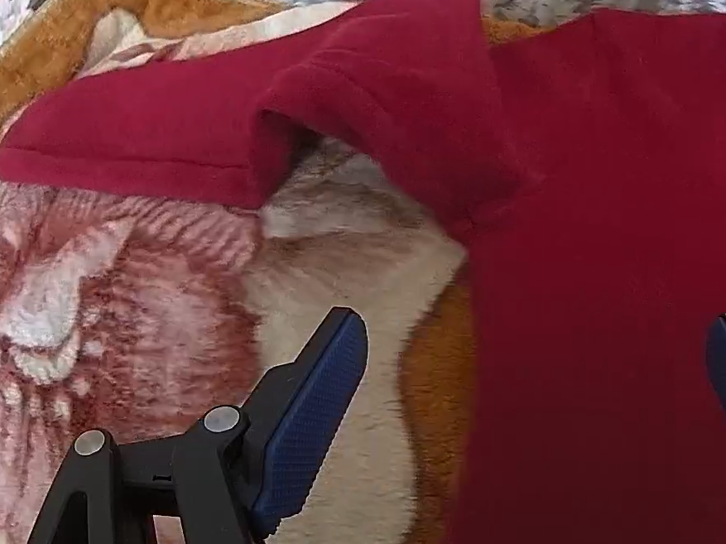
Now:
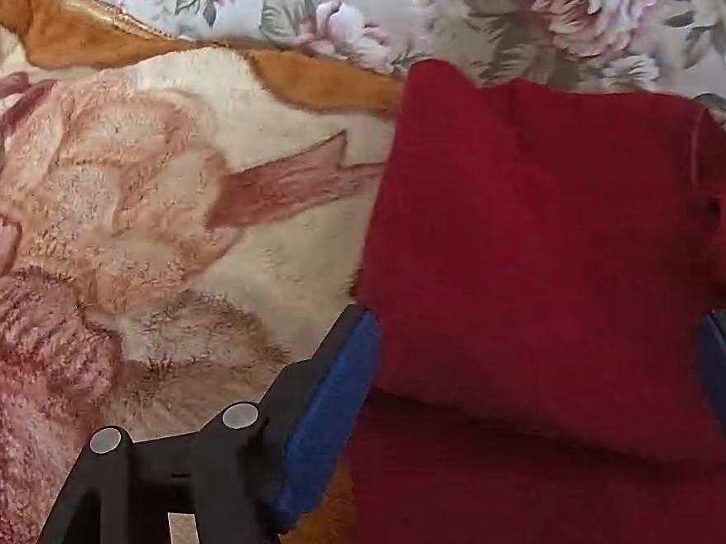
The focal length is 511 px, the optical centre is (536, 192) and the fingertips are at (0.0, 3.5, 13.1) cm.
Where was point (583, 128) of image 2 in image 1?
[665, 43]
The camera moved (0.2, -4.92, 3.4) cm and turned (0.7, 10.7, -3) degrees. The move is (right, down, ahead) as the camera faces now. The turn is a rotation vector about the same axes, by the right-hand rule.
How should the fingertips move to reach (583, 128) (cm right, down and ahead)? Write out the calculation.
Same point in image 1: (665, 43)
Lens distortion: too large to triangulate
Depth by eye: about 26.9 cm
Right of the camera = (x - centre x) * depth / focal length = (583 - 536) * 26.9 / 511 = 2.5 cm
Down from the camera = (y - centre y) * depth / focal length = (128 - 192) * 26.9 / 511 = -3.4 cm
From the fingertips = (right, down, depth) - fingertips = (2.5, -3.4, 26.9) - (0.0, 3.5, 13.1) = (2.5, -6.9, 13.8) cm
Would the fingertips close on that exact spot? no
